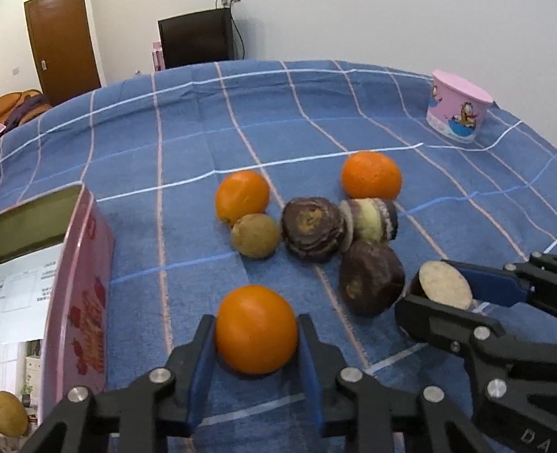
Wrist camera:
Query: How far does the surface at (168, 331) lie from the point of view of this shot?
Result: approximately 12.5 centimetres
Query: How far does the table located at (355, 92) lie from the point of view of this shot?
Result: approximately 35.9 centimetres
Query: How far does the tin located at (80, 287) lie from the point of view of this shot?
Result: approximately 10.6 centimetres
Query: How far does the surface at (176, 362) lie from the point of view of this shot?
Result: approximately 8.0 centimetres
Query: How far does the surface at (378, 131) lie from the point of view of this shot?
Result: approximately 31.3 centimetres
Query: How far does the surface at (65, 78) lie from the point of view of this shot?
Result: approximately 263.9 centimetres
